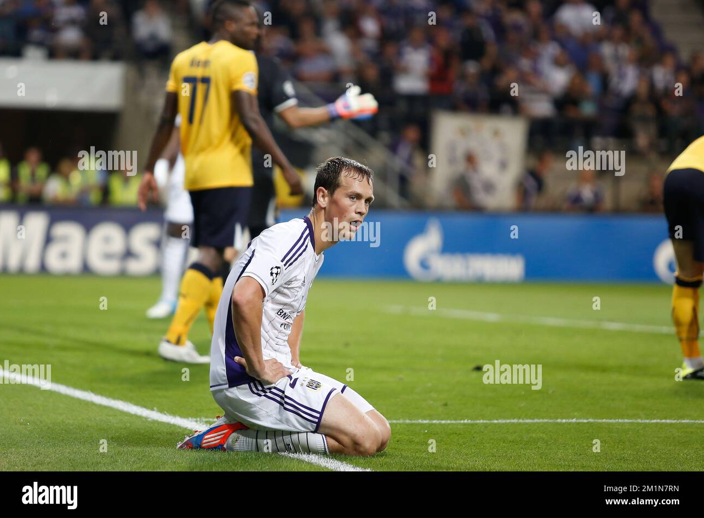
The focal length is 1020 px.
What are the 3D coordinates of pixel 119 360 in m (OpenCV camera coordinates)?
(-1.82, 0.79, 7.99)

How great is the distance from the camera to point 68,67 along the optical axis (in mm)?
22035

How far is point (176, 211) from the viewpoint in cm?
1093

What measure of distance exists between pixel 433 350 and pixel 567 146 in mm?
13987

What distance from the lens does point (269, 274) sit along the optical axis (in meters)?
4.62

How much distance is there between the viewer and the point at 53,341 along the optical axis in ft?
29.7

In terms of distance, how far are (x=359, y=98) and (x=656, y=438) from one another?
3.77 metres

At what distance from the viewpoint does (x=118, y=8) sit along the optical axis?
2286 cm

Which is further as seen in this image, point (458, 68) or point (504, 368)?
point (458, 68)

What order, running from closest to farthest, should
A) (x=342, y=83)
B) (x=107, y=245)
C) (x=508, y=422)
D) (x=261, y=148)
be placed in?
(x=508, y=422)
(x=261, y=148)
(x=107, y=245)
(x=342, y=83)

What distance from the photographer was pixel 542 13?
25502mm

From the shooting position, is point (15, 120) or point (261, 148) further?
point (15, 120)

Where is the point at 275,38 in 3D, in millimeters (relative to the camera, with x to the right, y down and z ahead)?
(-1667, -4821, 22306)

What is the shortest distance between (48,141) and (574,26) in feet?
46.0

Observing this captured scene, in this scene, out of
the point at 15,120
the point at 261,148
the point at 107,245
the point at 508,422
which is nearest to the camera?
the point at 508,422

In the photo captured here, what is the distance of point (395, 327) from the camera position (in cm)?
1088

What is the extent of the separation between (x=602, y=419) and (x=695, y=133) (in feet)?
56.8

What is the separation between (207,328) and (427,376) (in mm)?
3515

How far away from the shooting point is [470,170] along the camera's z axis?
19.9 meters

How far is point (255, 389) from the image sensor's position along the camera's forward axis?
4.78 meters

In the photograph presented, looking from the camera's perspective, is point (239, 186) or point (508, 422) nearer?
point (508, 422)

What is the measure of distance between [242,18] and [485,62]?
1608 cm

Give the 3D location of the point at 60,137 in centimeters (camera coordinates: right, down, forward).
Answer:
(-773, -323, 2703)
